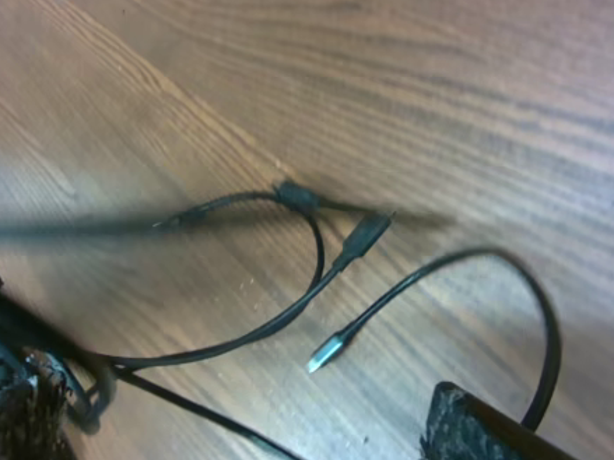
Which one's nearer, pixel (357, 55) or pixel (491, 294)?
Pixel (491, 294).
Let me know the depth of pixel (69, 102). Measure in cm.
Approx. 48.8 cm.
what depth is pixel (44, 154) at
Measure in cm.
Approx. 50.5 cm.
